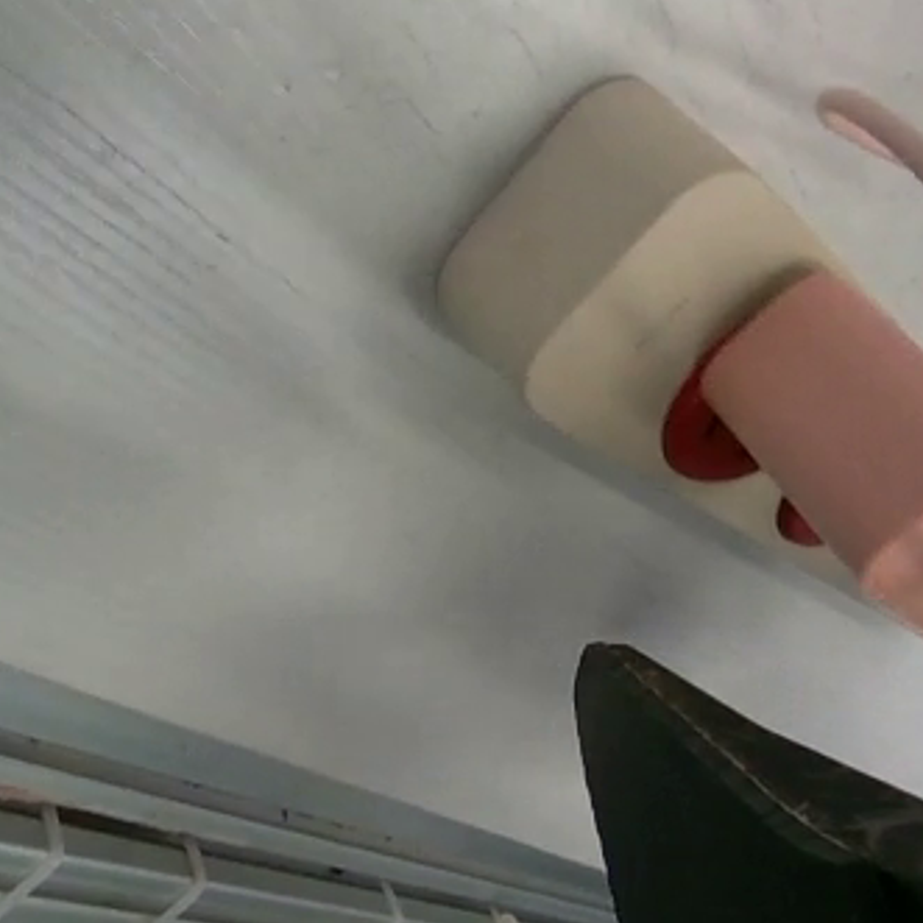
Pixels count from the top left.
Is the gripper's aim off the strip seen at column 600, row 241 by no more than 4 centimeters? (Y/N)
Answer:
N
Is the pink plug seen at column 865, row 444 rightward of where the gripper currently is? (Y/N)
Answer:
Y
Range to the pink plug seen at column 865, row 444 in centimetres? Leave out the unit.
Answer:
14.6
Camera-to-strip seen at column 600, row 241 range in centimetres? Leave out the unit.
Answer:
15.3
